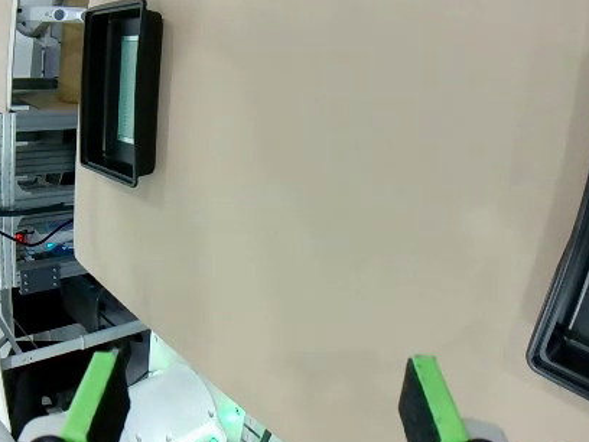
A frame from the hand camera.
[request] Tell me the distance from the viewpoint to the point at (26,158).
(A) 875.9 cm (B) 320.2 cm (C) 193.6 cm (D) 529.5 cm
[reply] (C)
[request] Say the depth of the point at (64,207).
(A) 86.7 cm (B) 160.3 cm
[reply] (B)
[request] How far is it from the point at (26,158) over to the point at (292,210)?
(A) 191.0 cm (B) 414.4 cm
[reply] (A)
[request] Could you estimate how far the point at (292,210) is from the camera?
(A) 83.5 cm (B) 39.9 cm
[reply] (B)
[request] Measure the straight-line distance from the point at (168,438) to the point at (175,6).
(A) 36.0 cm (B) 56.2 cm (C) 23.0 cm
[reply] (B)
[request] Next, the distance between the point at (150,133) and the point at (533,178).
(A) 52.4 cm (B) 36.8 cm (C) 105.9 cm (D) 74.5 cm
[reply] (B)
